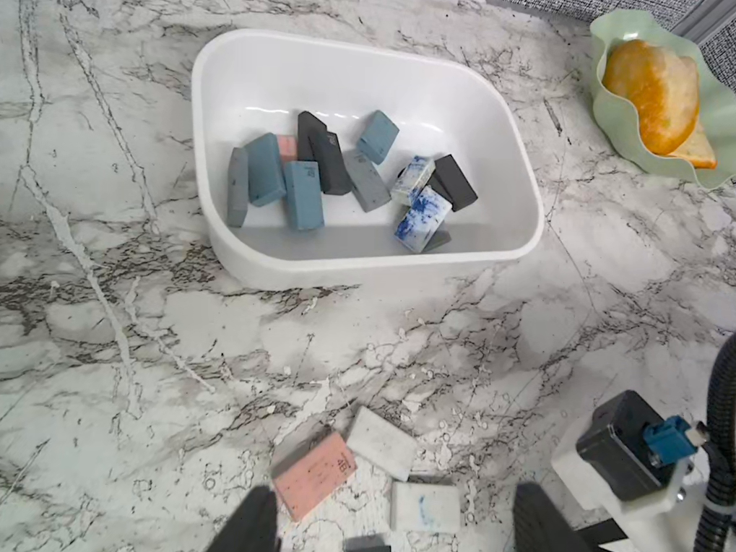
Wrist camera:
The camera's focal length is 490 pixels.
**Question:** How far does the hand have to reach forward to get level with the blue eraser seen at (x=264, y=152)?
**Answer:** 10.0 inches

**Question:** Are the gripper fingertips closer than 4 inches to the pink eraser seen at (x=317, y=474)? (Y/N)
**Answer:** N

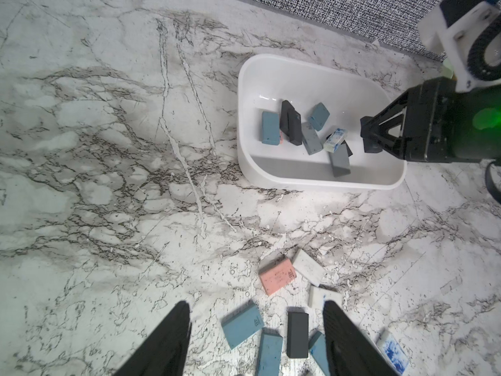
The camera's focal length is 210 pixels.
**Question:** How far does the hand have to reach forward to get level with the white eraser seen at (x=305, y=265)?
**Answer:** 5.4 inches

**Question:** Are the gripper fingertips closer than 6 inches to the black eraser seen at (x=297, y=350)? (Y/N)
**Answer:** N

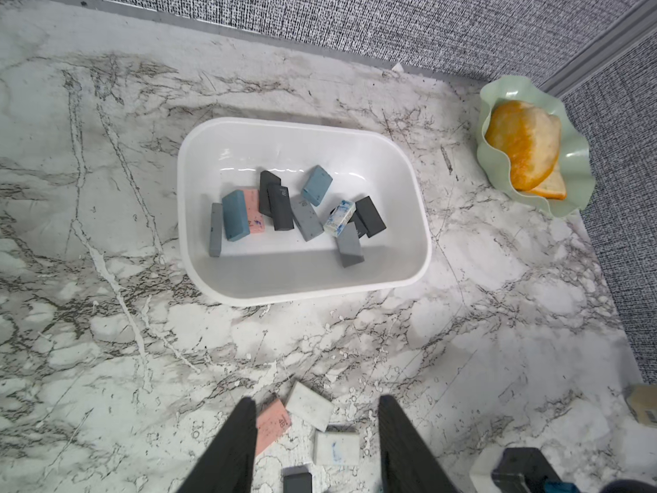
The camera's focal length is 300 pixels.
**Question:** How far does the hand have to reach forward to get level with the pink eraser seen at (x=252, y=194)?
**Answer:** 9.2 inches

**Question:** Are the gripper fingertips closer than 23 inches to the blue eraser seen at (x=319, y=181)? (Y/N)
**Answer:** Y

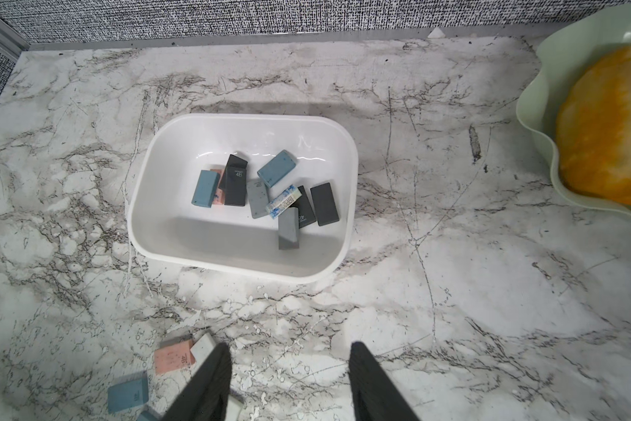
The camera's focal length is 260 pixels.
**Question:** How far does the hand have to reach forward to get level with the black rectangular eraser seen at (x=322, y=194)?
**Answer:** 8.9 inches

**Question:** Are the gripper fingertips closer than 6 inches to the blue eraser seen at (x=282, y=164)? (Y/N)
**Answer:** N

